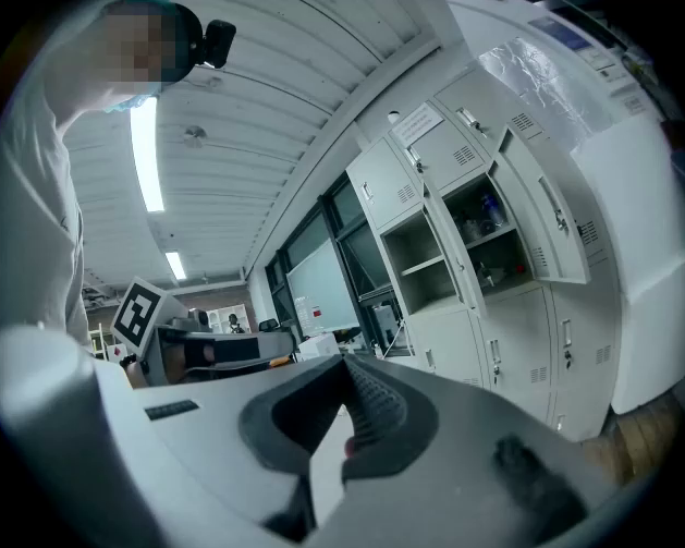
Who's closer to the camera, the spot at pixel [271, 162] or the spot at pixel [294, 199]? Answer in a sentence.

Of the spot at pixel [271, 162] and the spot at pixel [294, 199], the camera is closer to the spot at pixel [271, 162].

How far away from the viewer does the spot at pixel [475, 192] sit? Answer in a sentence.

Looking through the camera, the spot at pixel [475, 192] is about 2.1 ft away.

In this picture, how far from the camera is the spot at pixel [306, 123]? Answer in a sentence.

Measured from the camera, the spot at pixel [306, 123] is 4.6 ft away.

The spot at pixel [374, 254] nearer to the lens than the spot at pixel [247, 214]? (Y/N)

Y

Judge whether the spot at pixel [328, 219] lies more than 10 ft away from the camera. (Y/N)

N

